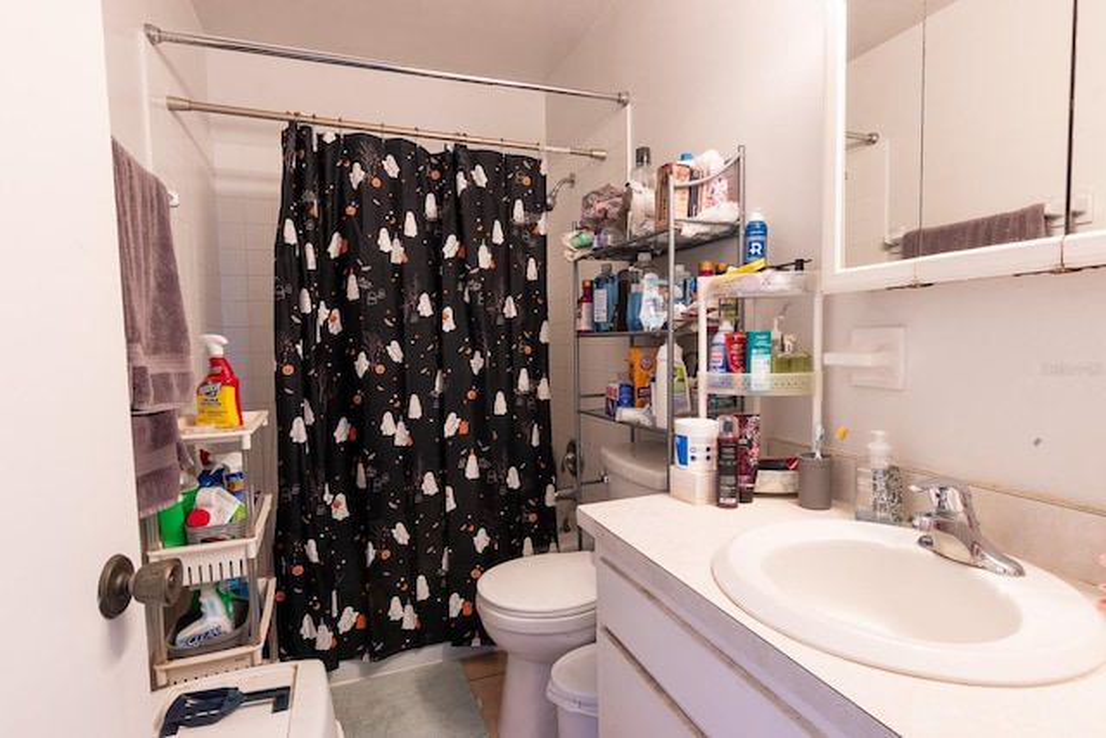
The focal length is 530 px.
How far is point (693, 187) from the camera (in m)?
1.322
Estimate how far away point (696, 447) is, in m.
1.106
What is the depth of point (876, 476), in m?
0.940
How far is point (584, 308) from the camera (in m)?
1.715
